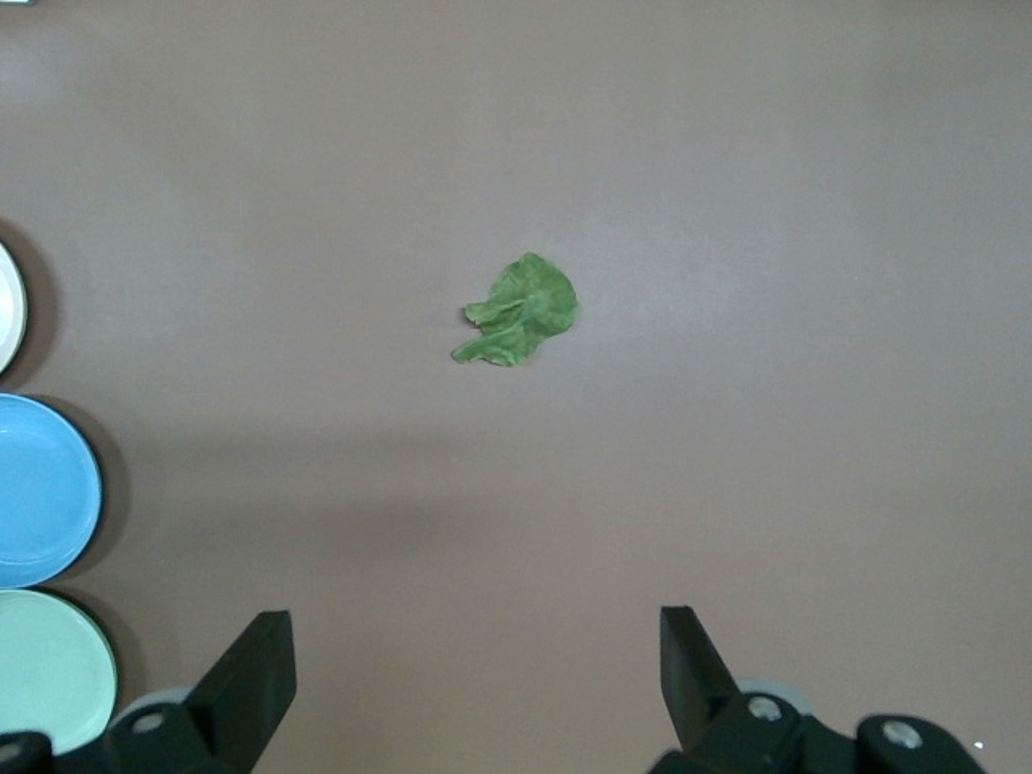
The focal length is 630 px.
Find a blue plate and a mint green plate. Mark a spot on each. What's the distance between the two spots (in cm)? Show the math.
Blue plate: at (49, 466), depth ≈ 63.2 cm
Mint green plate: at (58, 676), depth ≈ 64.8 cm
Offset in the image plane ≈ 22.2 cm
Depth offset = 64.8 - 63.2 = 1.6 cm
Total distance = √(offset in the image plane² + depth offset²) = √(22.2² + 1.6²) = 22.3 cm
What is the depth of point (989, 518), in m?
0.645
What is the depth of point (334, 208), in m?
0.625
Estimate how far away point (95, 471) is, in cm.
61.5
